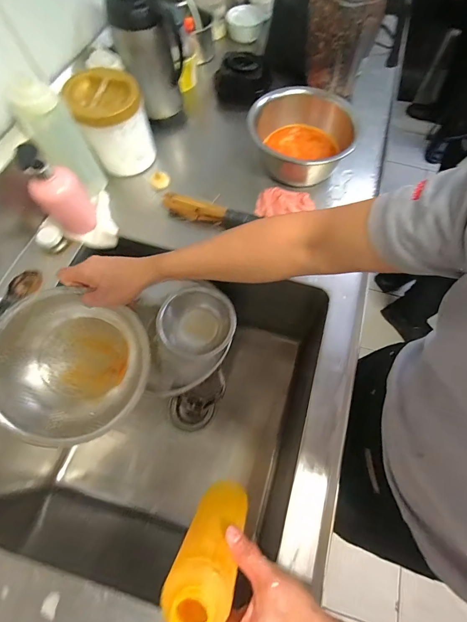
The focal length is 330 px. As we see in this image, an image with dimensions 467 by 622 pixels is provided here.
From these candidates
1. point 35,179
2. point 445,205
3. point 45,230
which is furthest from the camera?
point 45,230

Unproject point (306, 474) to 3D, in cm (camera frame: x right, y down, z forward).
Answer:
(12.1, 25.4, 54.0)

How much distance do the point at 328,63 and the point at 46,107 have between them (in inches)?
23.78

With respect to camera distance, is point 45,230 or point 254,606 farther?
point 45,230

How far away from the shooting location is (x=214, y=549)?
0.352 metres

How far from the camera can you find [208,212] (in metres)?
0.666

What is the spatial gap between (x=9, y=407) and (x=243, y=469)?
0.546 metres

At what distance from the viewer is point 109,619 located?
482 mm

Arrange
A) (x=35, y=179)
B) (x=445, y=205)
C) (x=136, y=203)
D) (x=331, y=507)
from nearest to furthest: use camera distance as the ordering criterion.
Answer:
(x=445, y=205) < (x=331, y=507) < (x=35, y=179) < (x=136, y=203)

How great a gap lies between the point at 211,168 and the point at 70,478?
846mm

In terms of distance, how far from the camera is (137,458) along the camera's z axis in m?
0.880

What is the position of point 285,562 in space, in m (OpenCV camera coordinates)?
(0.077, 0.343, 0.491)

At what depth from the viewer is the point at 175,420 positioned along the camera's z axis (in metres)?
0.911

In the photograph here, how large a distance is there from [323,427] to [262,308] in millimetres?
397

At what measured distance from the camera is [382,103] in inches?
30.53

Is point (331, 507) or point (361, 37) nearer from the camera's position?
point (331, 507)

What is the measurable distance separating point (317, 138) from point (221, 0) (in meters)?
0.542

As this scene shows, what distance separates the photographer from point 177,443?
2.924 feet

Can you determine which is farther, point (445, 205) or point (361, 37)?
point (361, 37)

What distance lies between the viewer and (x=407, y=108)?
1.899m

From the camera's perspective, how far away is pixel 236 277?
1.461ft

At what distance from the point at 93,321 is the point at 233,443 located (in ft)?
1.597

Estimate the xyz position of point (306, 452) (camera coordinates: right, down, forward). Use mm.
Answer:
(124, 225, 552)
